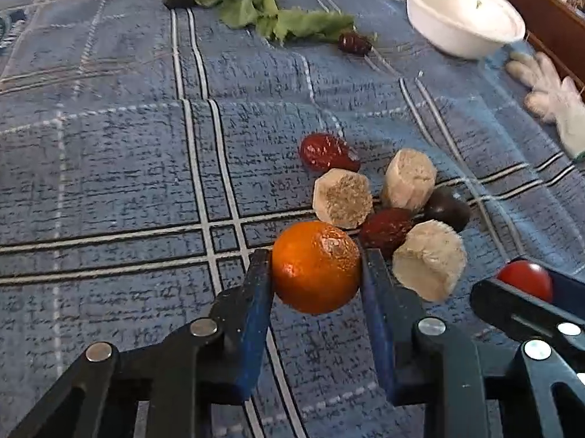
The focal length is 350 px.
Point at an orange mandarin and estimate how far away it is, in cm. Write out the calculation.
Position in the image: (317, 266)
Edges: (315, 220), (315, 315)
Size in pixels = 315 − 220 = 95 px
True size ≈ 3.3 cm
Depth = focal length × true size ÷ size in pixels = 350 × 3.3 ÷ 95 = 12.2 cm
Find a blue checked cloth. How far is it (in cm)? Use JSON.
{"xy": [90, 183], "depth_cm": 14.7}
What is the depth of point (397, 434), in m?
0.107
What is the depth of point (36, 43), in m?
0.205
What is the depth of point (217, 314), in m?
0.086
